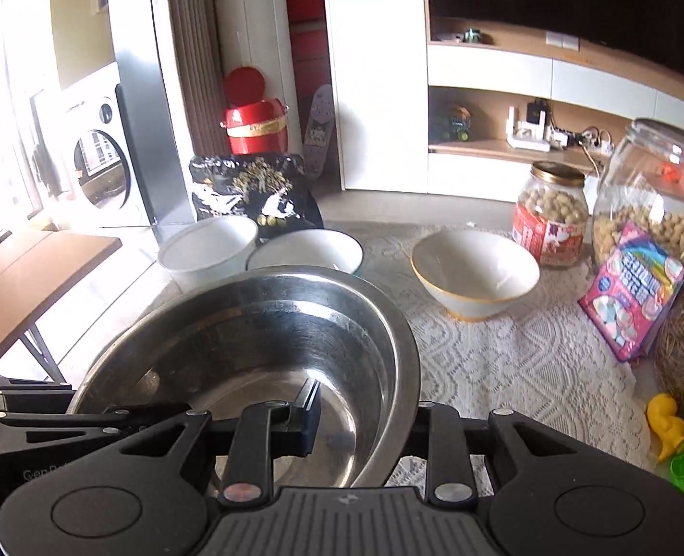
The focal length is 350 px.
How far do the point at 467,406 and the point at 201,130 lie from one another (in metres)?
1.56

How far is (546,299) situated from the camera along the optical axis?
42.8cm

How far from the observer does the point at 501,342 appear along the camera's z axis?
1.233 ft

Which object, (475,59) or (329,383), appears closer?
(329,383)

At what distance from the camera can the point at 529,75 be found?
127.5 centimetres

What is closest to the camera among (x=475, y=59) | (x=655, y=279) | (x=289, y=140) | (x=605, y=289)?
(x=655, y=279)

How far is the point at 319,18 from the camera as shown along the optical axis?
1578mm

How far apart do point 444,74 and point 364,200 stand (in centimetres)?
74.4

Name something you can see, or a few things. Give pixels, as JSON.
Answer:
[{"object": "lace cloth", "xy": [525, 363]}]

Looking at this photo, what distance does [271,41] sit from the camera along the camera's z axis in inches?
55.77

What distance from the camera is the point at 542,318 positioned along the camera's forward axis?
1.318 feet

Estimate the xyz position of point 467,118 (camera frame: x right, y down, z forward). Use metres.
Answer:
(0.630, -0.817, 1.618)

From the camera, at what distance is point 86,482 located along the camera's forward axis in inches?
1.81

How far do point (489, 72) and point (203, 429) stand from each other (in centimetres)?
173.9

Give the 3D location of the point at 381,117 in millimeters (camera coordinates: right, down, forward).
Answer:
(188, -781, 1612)

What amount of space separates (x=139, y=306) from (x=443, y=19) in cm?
186.0

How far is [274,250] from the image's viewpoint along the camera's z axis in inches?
18.24

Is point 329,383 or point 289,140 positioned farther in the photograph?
point 289,140
